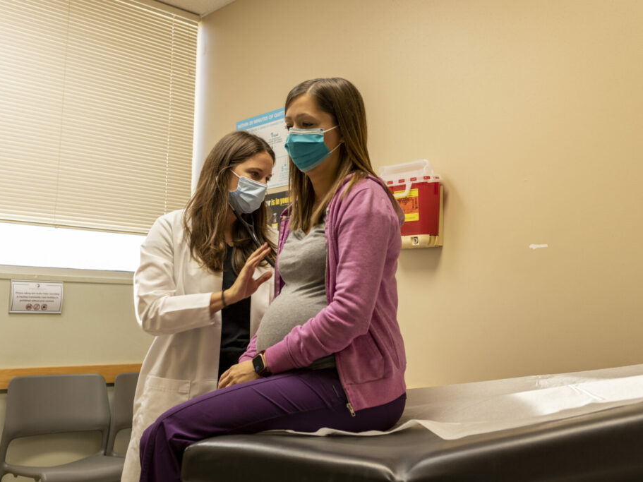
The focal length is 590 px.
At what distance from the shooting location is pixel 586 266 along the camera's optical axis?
6.15ft

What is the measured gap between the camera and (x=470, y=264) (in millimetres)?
2201

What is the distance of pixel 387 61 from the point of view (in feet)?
8.55

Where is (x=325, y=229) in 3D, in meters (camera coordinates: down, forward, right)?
(-0.03, 1.32, 0.01)

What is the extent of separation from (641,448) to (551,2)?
168cm

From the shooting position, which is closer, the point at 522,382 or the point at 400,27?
the point at 522,382

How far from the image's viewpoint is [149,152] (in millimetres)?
3500

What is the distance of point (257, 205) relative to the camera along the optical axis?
195 cm

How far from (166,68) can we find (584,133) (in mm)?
2580

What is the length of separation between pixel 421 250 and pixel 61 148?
2.04m

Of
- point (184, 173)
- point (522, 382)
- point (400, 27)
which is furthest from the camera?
point (184, 173)

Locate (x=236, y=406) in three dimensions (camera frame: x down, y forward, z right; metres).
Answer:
(0.32, 1.16, -0.17)

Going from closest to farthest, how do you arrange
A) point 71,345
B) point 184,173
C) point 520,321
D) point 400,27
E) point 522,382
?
point 522,382 → point 520,321 → point 400,27 → point 71,345 → point 184,173

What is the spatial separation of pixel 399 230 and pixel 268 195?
77.7 inches

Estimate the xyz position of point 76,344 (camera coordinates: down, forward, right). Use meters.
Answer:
(0.53, 3.06, -1.25)

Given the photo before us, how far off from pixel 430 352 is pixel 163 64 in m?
2.43

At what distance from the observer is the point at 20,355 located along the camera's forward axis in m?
2.89

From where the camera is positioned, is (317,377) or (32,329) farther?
(32,329)

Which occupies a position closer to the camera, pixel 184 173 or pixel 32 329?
pixel 32 329

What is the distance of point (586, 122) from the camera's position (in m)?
1.91

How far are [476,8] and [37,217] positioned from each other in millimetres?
2334

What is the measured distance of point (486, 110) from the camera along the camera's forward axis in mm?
2200

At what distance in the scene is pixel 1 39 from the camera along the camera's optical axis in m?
3.06
